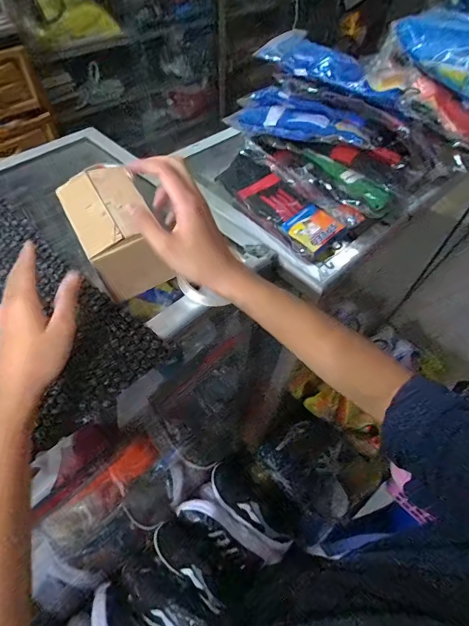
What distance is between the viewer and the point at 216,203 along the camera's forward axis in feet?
1.975

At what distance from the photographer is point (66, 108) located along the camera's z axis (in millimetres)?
1674

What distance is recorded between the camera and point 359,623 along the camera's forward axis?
871mm

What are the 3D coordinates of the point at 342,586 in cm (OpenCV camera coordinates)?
(25.7, 64.9, 91.2)

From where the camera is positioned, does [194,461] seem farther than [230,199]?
Yes

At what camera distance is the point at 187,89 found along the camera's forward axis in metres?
2.014

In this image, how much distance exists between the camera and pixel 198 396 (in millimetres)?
1122

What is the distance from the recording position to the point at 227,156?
2.128 feet

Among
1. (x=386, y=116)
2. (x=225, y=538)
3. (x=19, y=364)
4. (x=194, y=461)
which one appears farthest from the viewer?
(x=194, y=461)

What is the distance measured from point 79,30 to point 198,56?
24.10 inches

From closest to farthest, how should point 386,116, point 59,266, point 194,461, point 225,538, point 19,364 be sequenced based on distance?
point 19,364 < point 59,266 < point 386,116 < point 225,538 < point 194,461

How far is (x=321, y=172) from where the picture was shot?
61.1 cm

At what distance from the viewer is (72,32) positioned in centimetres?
153.3

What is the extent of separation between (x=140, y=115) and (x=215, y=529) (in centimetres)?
181.4

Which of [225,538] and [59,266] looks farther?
[225,538]

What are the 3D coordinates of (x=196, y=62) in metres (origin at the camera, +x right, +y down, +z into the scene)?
(-0.195, -1.279, 1.960)

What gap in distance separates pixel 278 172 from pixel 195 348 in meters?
0.635

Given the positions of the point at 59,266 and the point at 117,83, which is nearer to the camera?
the point at 59,266

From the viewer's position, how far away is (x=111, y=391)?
1.273 ft

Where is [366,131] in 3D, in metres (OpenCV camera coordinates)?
(0.203, -0.279, 0.590)

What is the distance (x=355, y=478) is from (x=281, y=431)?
0.239m

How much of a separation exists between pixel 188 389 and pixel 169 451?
177mm

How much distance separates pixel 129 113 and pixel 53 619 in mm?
1921
